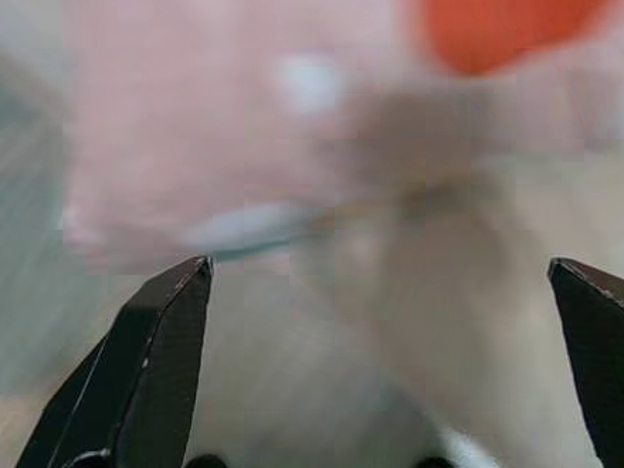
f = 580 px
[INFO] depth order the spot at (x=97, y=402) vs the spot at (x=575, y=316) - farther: The spot at (x=575, y=316)
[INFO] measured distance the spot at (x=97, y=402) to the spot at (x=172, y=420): 0.7in
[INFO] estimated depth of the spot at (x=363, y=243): 11.6in
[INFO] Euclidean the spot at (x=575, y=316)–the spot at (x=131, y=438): 2.9in
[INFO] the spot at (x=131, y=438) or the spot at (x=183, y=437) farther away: The spot at (x=183, y=437)
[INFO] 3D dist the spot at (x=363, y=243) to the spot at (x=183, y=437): 8.0in
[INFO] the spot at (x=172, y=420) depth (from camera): 3.5in
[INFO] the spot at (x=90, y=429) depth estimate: 2.9in
